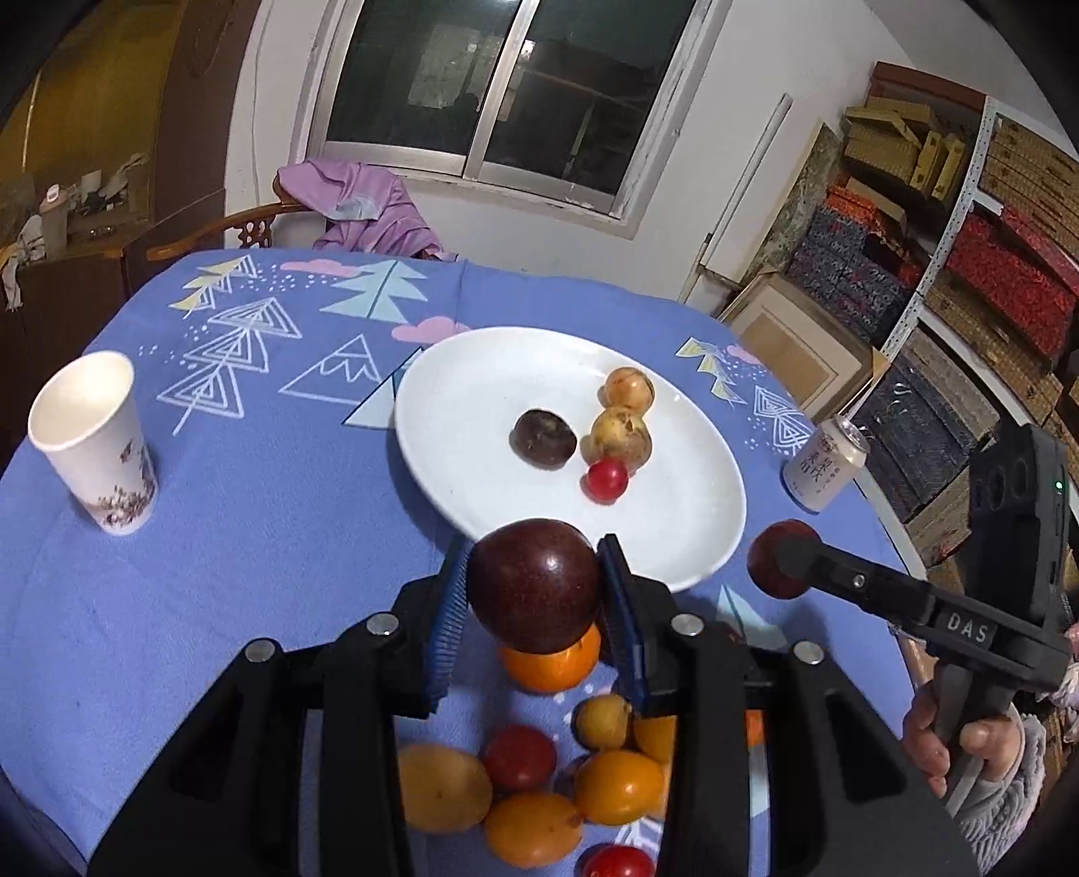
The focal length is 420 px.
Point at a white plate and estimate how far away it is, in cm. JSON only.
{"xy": [473, 419], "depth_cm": 29.3}
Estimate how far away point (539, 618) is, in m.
0.10
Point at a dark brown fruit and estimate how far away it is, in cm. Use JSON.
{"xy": [543, 437], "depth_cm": 26.8}
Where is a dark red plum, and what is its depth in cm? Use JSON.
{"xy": [533, 598], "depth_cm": 9.7}
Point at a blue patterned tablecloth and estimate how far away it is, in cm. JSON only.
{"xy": [270, 513], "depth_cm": 19.8}
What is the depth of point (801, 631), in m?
0.24
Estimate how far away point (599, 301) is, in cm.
53.7
